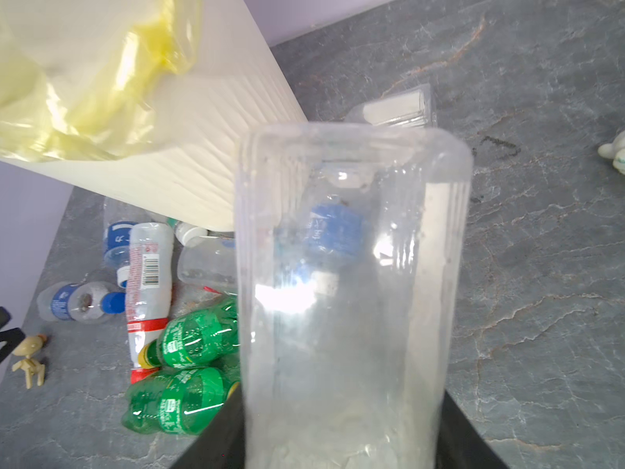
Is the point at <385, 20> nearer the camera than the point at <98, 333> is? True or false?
True.
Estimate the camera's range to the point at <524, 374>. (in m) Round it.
0.22 meters.
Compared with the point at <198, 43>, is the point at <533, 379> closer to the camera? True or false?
False.
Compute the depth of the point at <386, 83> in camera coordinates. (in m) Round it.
0.37 meters.
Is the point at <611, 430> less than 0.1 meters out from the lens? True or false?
False.
